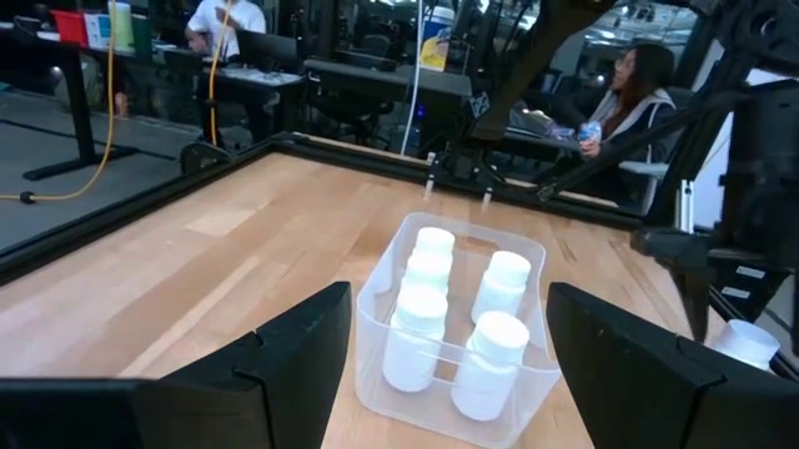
**Question:** How long is a straight line from the fingertips to the white bottle near (487,374)?
1. 15.9 cm
2. 7.8 cm
**Answer:** 1

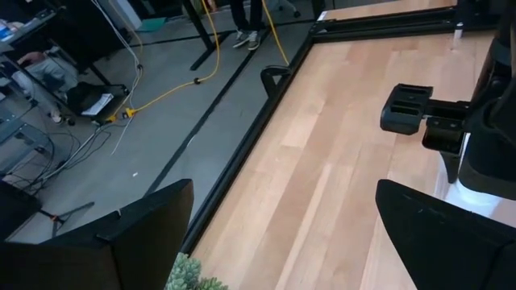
**Question:** How long is a straight line from the fingertips to the green plant near (183,278)?
1. 14.2 cm
2. 20.9 cm
**Answer:** 2

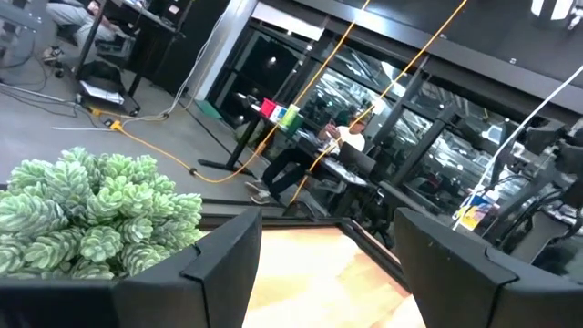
**Question:** How long is a straight line from the fingertips to the green plant near (97,220)?
1. 14.4 cm
2. 9.3 cm
**Answer:** 1

